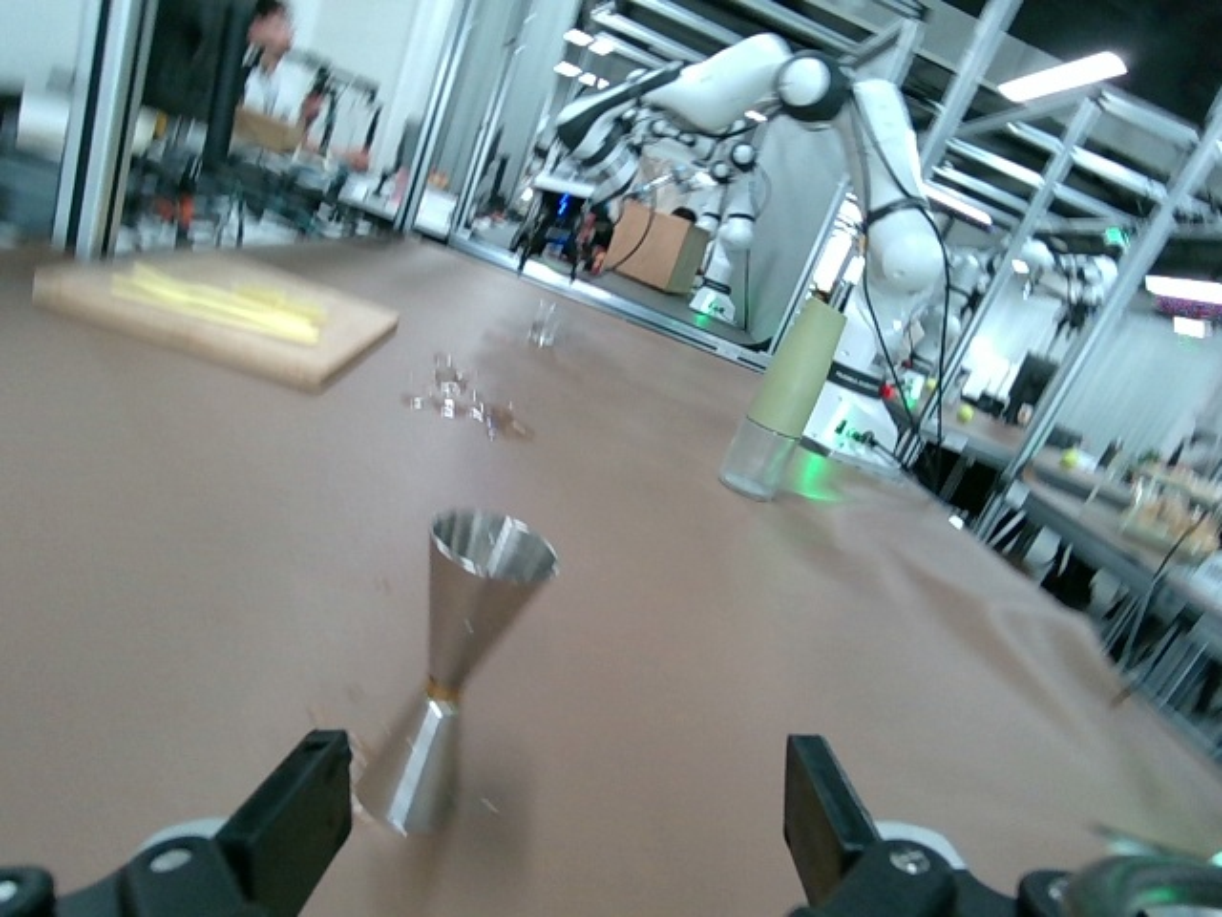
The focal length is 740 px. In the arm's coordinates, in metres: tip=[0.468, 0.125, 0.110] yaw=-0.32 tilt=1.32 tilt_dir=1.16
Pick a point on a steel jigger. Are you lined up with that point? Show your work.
Steel jigger: at (451, 665)
Spot straight below the gripper: below the picture
Gap right in the picture: about -0.031 m
Gap up in the picture: about 0.098 m
Picture right, in the arm's axes = (cos(yaw), sin(yaw)) = (cos(-0.32), sin(-0.32)) = (0.949, -0.315)
Picture up, in the arm's axes = (-sin(yaw), cos(yaw)) = (0.315, 0.949)
Move = gap right * picture right + gap up * picture up = -0.031 * (0.949, -0.315) + 0.098 * (0.315, 0.949) = (0.001, 0.103) m
New position = tip + move = (0.468, 0.125) + (0.001, 0.103) = (0.469, 0.228) m
Length of the move = sqrt(0.001^2 + 0.103^2) = 0.103 m
Lined up (within 0.02 m)? 0.103 >= 0.02, so no
